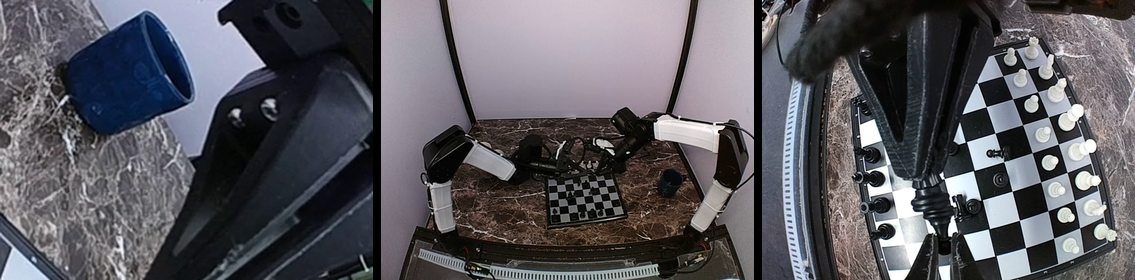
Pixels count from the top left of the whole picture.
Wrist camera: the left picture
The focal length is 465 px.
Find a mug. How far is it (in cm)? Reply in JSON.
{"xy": [130, 71], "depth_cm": 35.9}
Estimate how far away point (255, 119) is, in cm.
13.9
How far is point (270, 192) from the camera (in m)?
0.110
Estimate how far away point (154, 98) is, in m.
0.371
